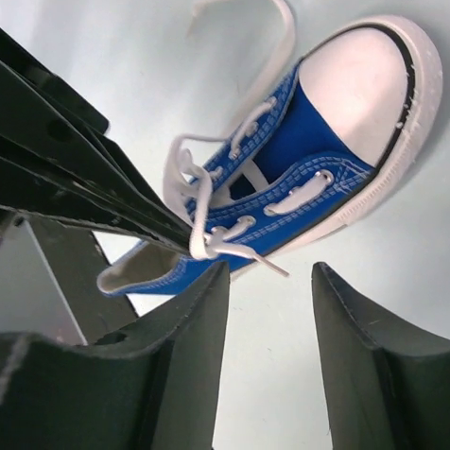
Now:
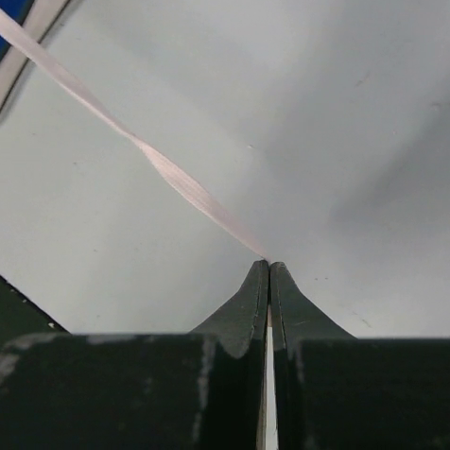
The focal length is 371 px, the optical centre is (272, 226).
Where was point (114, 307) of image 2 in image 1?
out of view
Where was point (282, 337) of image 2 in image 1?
on the gripper
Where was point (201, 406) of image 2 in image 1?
on the gripper
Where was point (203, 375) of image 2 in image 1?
on the gripper
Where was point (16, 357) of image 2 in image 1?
on the gripper
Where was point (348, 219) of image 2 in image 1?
out of view
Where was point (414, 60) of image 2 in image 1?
out of view
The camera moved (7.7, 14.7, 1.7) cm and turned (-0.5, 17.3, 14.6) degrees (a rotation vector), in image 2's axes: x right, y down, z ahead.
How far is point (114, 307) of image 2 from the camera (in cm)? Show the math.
In image 1: out of view, so can't triangulate
Depth by eye ≈ 28.7 cm
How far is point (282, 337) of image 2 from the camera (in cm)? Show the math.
In image 1: it moves with the camera, so can't triangulate
Depth by eye ≈ 7.7 cm
